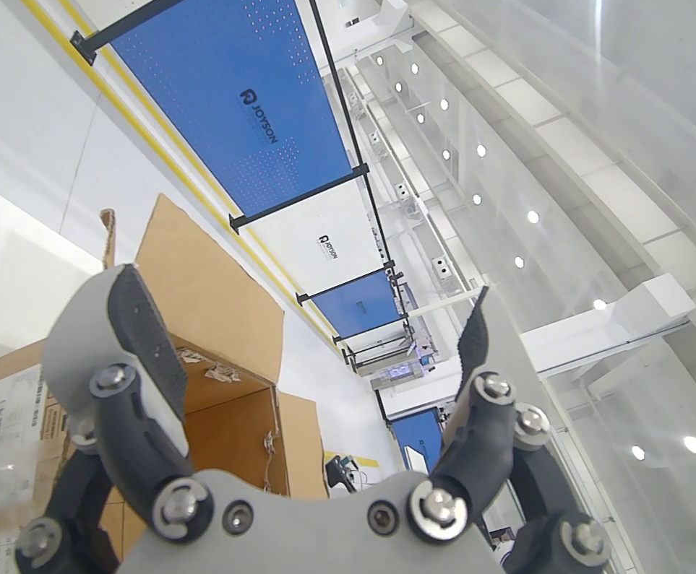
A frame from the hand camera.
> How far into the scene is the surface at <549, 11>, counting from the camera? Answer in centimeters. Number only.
619
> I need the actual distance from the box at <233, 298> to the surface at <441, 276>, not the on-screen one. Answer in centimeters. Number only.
758
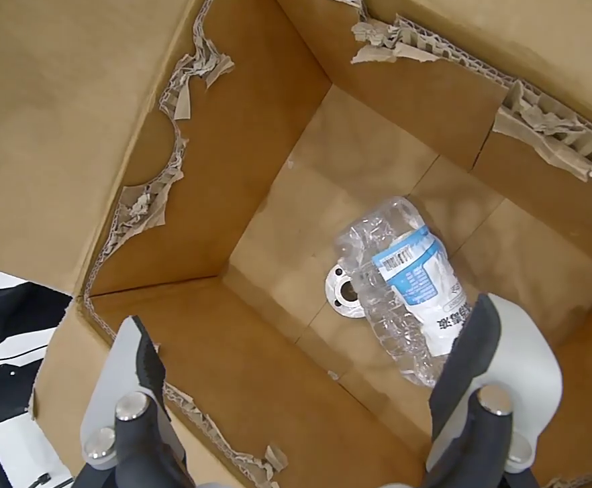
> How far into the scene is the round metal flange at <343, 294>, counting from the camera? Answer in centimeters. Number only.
30
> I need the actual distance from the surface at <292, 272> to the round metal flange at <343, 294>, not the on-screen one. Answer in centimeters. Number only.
6
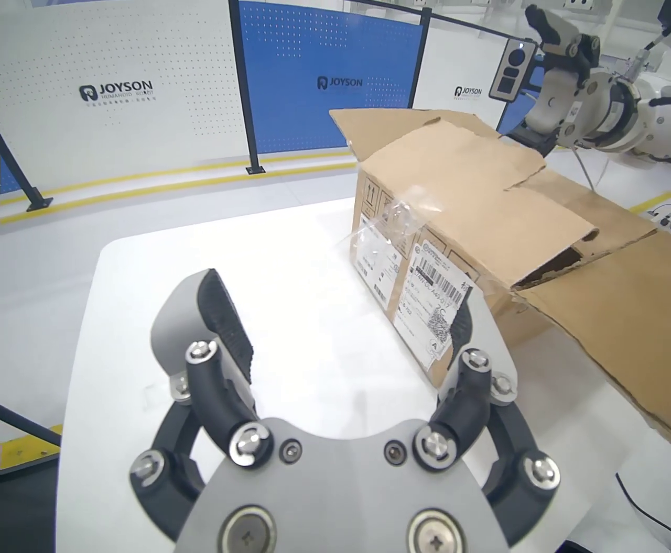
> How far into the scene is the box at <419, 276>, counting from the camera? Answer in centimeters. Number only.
25
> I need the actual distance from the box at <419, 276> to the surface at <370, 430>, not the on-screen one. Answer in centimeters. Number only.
16
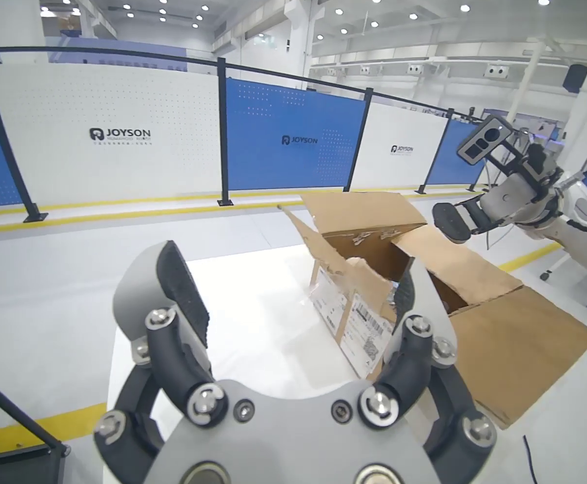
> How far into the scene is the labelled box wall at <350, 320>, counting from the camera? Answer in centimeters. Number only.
38
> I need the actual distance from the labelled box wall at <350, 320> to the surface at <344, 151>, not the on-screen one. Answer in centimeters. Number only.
250
